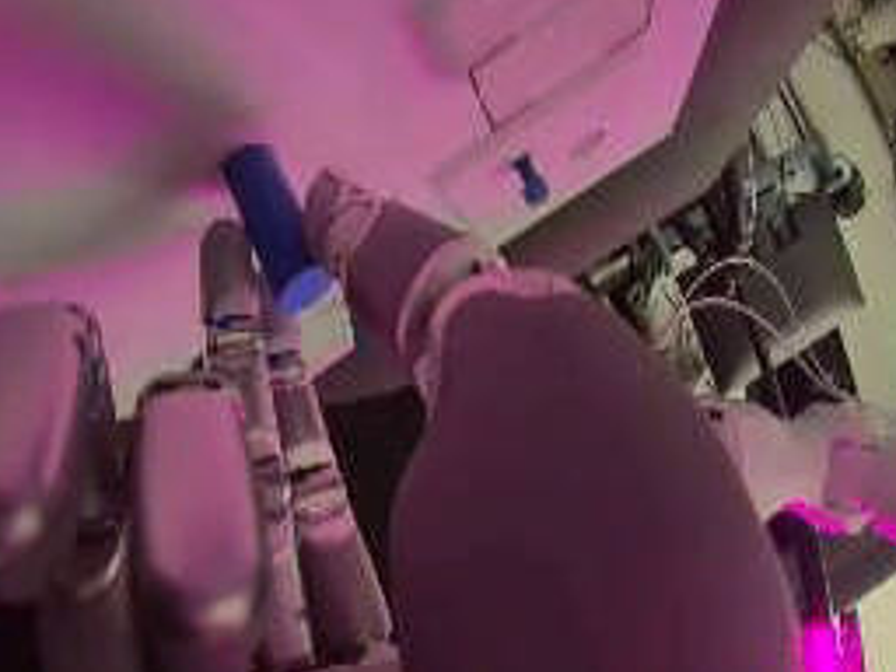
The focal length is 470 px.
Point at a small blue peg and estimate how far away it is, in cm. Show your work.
Pixel: (271, 215)
Edges: (242, 145), (308, 307)
Span in the image = sqrt((308 - 242)**2 + (307 - 145)**2) = 175 px
Physical span ~ 4.6 cm
Depth = focal length * physical span / span in the image = 470 * 4.6 / 175 = 12.4 cm
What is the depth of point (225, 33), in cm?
9.7
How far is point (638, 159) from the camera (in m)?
0.335
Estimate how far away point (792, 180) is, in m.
1.156
